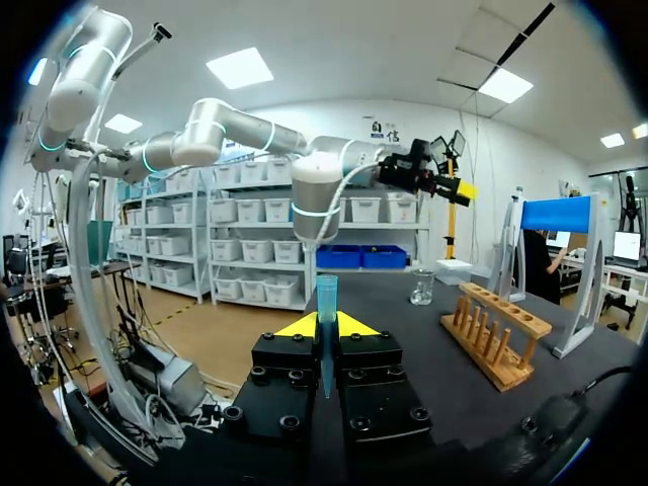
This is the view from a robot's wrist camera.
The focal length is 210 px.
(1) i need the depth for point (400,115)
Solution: Approximately 235.4 cm.
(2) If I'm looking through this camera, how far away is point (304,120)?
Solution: Approximately 248.4 cm.
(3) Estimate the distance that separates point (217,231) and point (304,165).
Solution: Approximately 267.1 cm.
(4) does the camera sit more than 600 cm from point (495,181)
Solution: No.
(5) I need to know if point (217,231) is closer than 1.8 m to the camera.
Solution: No.
